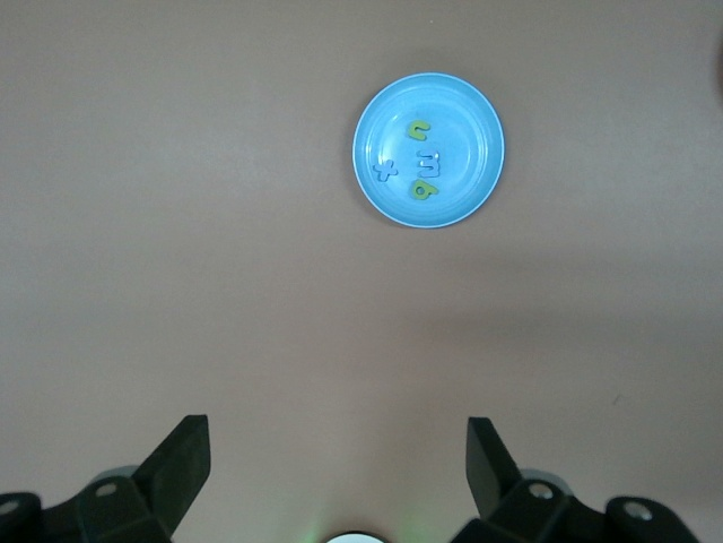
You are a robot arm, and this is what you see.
**How broad is the blue plate at 372,119?**
~20.0 centimetres.

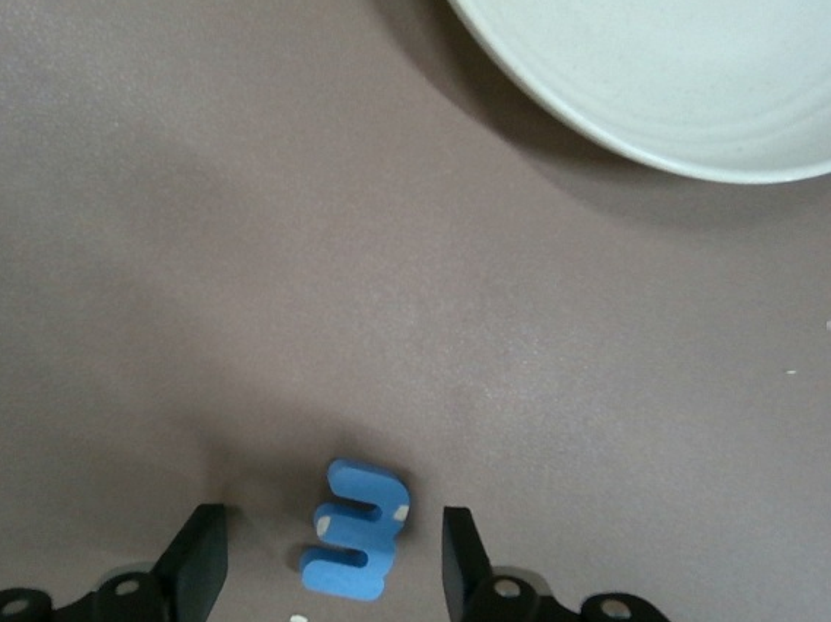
**How broad is the blue letter at 357,530?**
~2.4 centimetres.

